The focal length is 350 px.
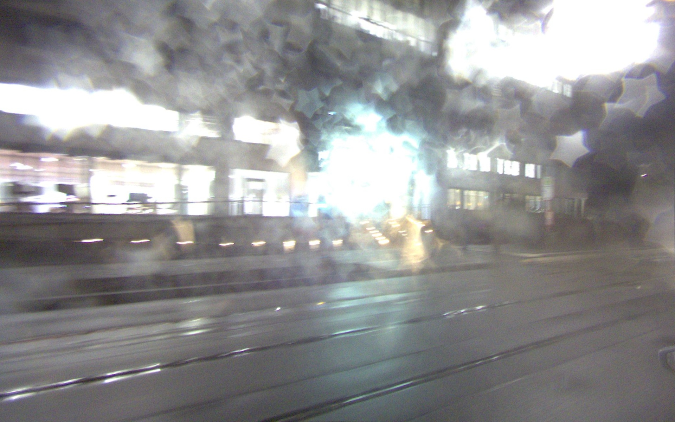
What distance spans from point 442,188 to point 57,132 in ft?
83.9

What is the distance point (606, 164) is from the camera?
96.5ft

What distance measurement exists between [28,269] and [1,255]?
6.40 feet

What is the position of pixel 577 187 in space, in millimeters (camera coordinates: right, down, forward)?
(27923, -2885, 40806)

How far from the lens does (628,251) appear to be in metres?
17.9

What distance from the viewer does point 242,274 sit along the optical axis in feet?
28.1

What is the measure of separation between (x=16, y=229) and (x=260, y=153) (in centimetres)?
1182

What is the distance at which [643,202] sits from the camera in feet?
218

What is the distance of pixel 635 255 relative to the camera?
50.4 ft

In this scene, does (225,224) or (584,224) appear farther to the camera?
(584,224)

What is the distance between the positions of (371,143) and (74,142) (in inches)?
693

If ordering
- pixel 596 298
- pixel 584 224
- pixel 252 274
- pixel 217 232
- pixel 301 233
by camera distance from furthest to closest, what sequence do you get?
pixel 584 224 > pixel 301 233 > pixel 217 232 > pixel 252 274 > pixel 596 298

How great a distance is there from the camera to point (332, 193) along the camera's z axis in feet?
68.3

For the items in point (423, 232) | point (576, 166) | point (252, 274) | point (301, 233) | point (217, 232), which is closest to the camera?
point (252, 274)

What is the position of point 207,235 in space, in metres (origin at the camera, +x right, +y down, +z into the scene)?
(-6.02, 0.96, 15.78)

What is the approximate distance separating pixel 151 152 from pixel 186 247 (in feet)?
28.4

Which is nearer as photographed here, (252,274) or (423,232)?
(252,274)

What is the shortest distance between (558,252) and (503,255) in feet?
10.3

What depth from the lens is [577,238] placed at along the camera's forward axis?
82.3ft

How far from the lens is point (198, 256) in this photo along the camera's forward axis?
1182 cm

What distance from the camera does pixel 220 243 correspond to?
13.2 meters

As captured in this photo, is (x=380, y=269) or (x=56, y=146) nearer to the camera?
(x=380, y=269)

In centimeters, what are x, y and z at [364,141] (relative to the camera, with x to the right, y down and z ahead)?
(180, -507, 2521)
